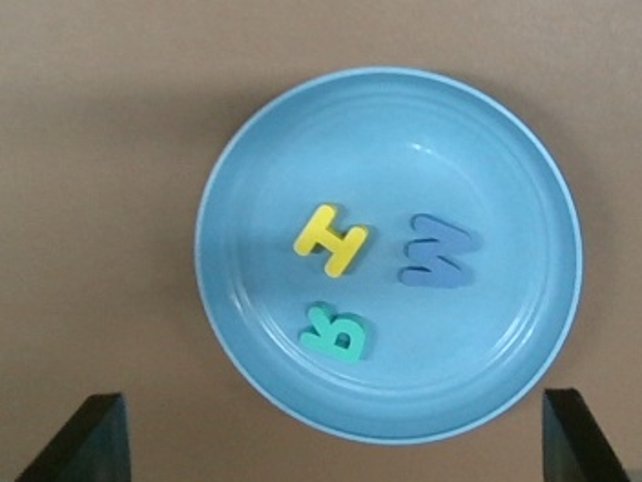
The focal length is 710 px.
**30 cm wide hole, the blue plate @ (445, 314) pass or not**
yep

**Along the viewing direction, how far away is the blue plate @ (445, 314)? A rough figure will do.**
Along the camera's viewing axis, the blue plate @ (445, 314) is 15 in out.

